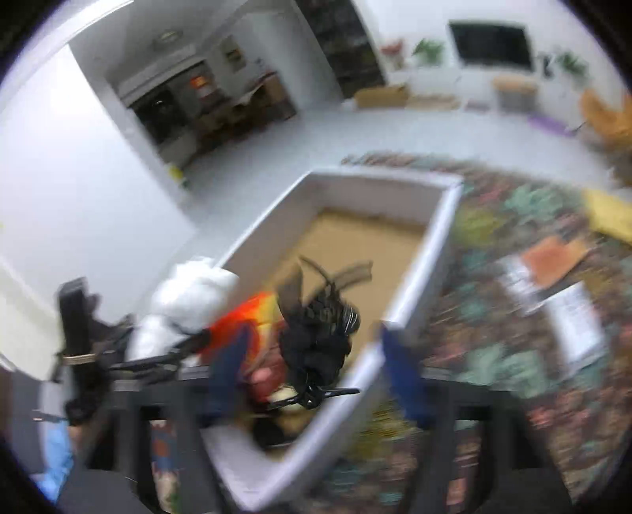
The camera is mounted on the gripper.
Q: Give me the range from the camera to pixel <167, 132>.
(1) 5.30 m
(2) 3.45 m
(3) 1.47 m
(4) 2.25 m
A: 2
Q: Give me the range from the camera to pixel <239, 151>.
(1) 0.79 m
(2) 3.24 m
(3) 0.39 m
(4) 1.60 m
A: 2
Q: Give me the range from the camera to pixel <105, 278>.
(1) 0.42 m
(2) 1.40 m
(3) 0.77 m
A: 2
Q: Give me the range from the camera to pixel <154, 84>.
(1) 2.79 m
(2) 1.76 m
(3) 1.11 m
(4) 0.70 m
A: 1
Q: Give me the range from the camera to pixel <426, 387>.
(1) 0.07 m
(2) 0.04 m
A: 1
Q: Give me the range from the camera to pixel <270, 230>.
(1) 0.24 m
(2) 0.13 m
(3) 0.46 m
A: 3
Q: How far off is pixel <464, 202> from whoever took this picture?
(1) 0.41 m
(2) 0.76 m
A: 1
